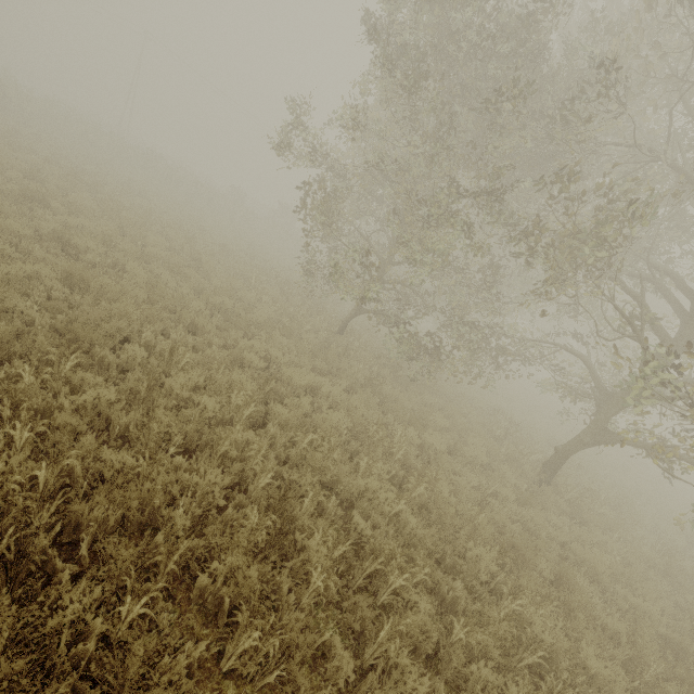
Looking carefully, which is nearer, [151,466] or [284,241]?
[151,466]

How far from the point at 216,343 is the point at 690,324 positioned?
11715mm

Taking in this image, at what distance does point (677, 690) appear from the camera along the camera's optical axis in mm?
5117

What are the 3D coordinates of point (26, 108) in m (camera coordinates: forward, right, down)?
(21.27, -19.64, -14.59)

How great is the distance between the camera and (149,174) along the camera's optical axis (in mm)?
27234

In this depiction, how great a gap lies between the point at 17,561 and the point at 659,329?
40.7ft

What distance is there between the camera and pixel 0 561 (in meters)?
2.69

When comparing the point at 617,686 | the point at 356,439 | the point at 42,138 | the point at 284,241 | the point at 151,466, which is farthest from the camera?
the point at 284,241

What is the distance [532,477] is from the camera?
1026 cm

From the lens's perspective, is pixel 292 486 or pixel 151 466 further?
pixel 292 486

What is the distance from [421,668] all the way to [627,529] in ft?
33.8

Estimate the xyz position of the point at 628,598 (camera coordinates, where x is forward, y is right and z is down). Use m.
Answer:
(7.12, 5.77, 5.15)

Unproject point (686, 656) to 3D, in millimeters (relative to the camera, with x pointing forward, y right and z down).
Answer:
(6363, 6234, 5677)

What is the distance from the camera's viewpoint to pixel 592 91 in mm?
9141

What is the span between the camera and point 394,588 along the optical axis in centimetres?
438

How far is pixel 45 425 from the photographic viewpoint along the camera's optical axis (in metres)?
4.30

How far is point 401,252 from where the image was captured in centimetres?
892

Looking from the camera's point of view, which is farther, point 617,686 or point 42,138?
point 42,138

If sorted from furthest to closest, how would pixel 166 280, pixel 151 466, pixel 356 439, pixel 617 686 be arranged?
pixel 166 280
pixel 356 439
pixel 617 686
pixel 151 466

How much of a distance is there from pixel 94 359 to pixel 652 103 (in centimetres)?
1281

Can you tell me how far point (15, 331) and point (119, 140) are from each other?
2916cm

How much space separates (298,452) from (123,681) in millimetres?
3315

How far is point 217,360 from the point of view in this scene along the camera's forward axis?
6.97m
